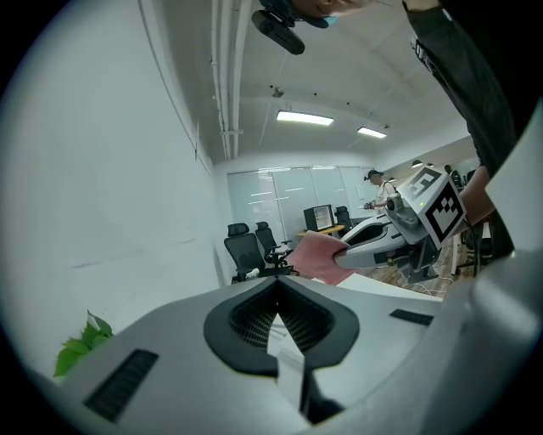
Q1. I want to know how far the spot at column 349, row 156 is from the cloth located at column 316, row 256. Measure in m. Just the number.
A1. 4.82

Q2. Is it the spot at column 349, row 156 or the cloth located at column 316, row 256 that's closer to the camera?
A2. cloth located at column 316, row 256

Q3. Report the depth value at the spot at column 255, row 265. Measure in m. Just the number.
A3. 1.76

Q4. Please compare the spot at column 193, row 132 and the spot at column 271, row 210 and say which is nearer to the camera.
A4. spot at column 193, row 132

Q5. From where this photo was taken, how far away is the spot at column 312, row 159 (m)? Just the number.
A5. 3.34

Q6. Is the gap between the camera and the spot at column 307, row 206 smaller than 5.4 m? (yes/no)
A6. Yes.

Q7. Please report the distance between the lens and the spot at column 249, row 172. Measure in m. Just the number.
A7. 2.92

